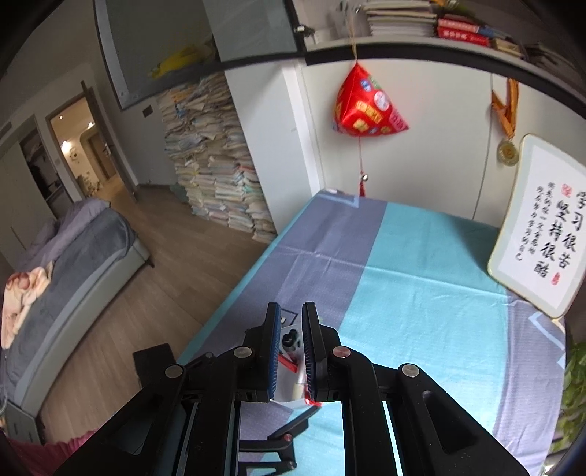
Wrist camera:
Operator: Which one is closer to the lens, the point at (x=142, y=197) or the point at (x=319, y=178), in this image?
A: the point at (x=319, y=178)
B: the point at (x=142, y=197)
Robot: A
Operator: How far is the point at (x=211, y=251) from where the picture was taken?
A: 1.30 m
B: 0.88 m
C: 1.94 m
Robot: A
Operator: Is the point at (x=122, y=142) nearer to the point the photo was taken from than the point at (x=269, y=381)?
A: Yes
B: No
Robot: B
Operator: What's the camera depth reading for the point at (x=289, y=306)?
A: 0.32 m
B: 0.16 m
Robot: A
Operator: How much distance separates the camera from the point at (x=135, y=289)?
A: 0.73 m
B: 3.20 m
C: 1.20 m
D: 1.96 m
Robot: C
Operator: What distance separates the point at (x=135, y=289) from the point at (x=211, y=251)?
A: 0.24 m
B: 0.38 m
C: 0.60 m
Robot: C
